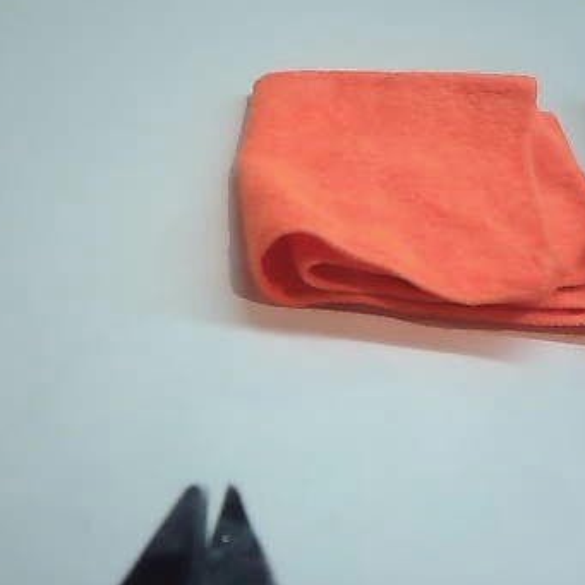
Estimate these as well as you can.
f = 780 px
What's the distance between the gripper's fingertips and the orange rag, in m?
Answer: approximately 0.249m
